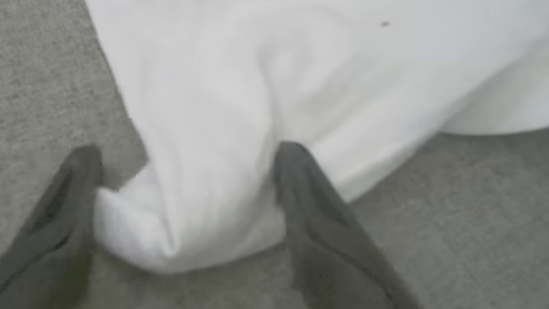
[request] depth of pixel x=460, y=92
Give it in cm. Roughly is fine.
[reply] About 11 centimeters
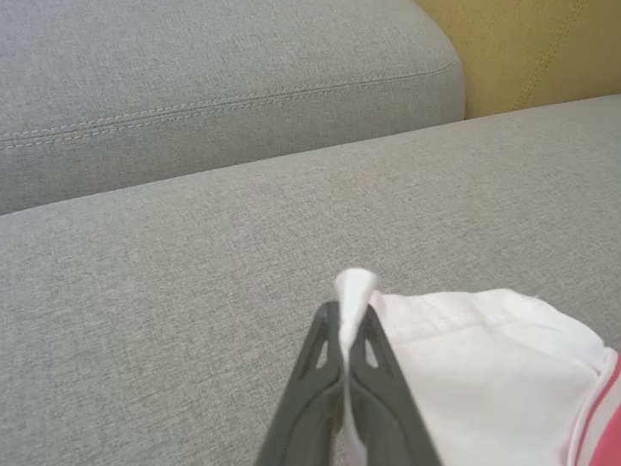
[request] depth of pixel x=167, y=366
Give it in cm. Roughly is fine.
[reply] About 17 centimeters
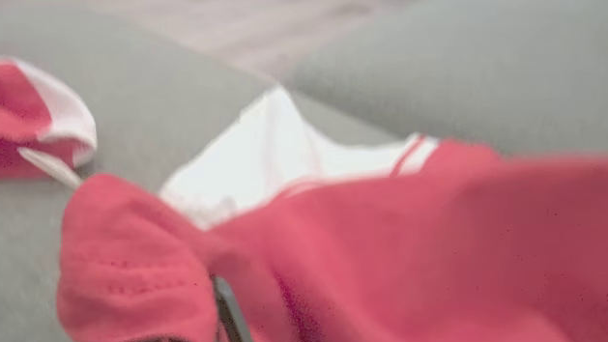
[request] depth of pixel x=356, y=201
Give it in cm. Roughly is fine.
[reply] About 13 centimeters
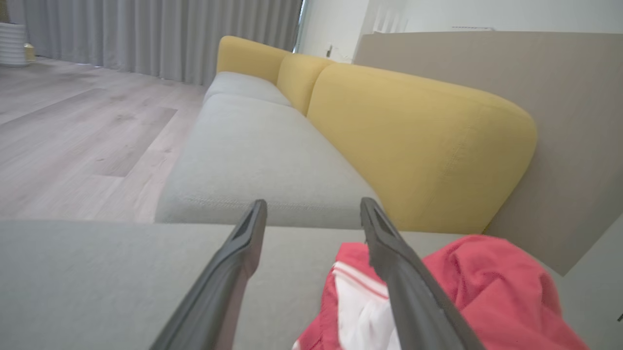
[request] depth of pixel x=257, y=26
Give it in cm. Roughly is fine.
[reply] About 302 centimeters
